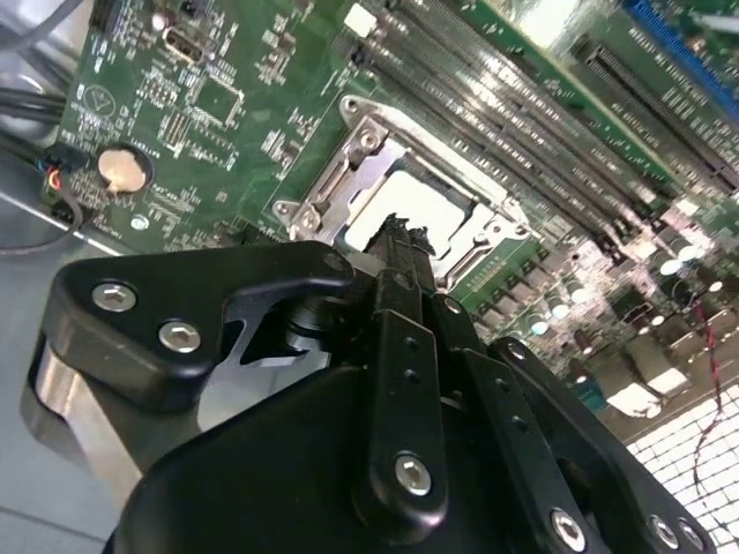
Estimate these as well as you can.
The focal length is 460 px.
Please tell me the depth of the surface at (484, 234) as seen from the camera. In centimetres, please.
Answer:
21
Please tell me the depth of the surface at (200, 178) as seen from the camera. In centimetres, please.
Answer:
20
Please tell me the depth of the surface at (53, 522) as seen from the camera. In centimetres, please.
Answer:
13
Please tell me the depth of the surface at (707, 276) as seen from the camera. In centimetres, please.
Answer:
21
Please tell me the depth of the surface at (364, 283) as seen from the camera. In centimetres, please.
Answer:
12
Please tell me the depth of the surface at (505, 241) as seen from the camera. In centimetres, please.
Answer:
21
